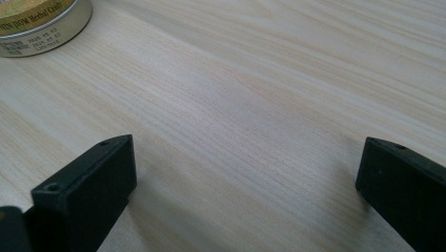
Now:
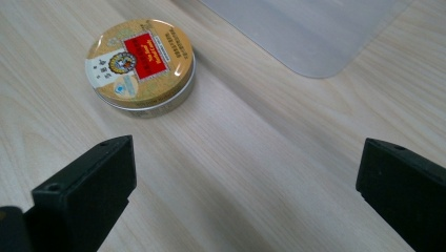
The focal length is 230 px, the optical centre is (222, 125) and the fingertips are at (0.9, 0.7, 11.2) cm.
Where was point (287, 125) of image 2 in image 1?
[202, 37]
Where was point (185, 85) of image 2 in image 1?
[70, 6]
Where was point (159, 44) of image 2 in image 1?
out of view
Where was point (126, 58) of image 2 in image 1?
out of view
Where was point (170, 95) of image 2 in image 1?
[48, 14]
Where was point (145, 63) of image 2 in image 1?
out of view
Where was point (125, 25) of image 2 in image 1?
out of view
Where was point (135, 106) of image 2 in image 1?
[0, 31]
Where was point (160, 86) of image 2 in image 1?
[30, 3]
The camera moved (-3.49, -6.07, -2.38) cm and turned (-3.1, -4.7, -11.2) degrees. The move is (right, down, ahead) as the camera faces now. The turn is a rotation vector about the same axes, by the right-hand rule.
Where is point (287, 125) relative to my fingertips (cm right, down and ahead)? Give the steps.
In image 1: (202, 37)
Lens distortion: small
Corrected for the turn = (202, 37) rotated by (3.1, 4.7, 11.2) degrees = (240, 22)
Parallax in y = 22 - 125 = -103 px
Pixels from centre = 22 - 125 = -103 px
Depth = (focal length * move down - pixels from centre * move ahead) / parallax = (230 * (-6.07) - (-103) * (-2.38)) / (-103) = (-1396.1 - 245.14) / (-103) = -1641.24 / (-103) = 15.9 cm
Right of the camera = (x - centre x) * depth / focal length = (287 - 222) * 15.9 / 230 = 4.5 cm
Down from the camera = (y - centre y) * depth / focal length = (125 - 125) * 15.9 / 230 = 0.0 cm
From the fingertips = (right, down, depth) - fingertips = (4.5, 0.0, 15.9) - (0.9, 0.7, 11.2) = (3.6, -0.7, 4.7) cm
Is that point where the fingertips would close? no
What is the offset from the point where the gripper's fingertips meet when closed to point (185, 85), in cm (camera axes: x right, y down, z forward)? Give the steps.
In image 1: (70, 6)
Lens distortion: small
Corrected for the turn = (70, 6) rotated by (3.1, 4.7, 11.2) degrees = (118, -30)
Parallax in y = -30 - 85 = -115 px
Pixels from centre = -30 - 125 = -155 px
Depth = (focal length * move down - pixels from centre * move ahead) / parallax = (230 * (-6.07) - (-155) * (-2.38)) / (-115) = (-1396.1 - 368.9) / (-115) = -1765 / (-115) = 15.3 cm
Right of the camera = (x - centre x) * depth / focal length = (185 - 222) * 15.3 / 230 = -2.5 cm
Down from the camera = (y - centre y) * depth / focal length = (85 - 125) * 15.3 / 230 = -2.7 cm
From the fingertips = (right, down, depth) - fingertips = (-2.5, -2.7, 15.3) - (0.9, 0.7, 11.2) = (-3.4, -3.4, 4.1) cm
Is that point where the fingertips would close? no
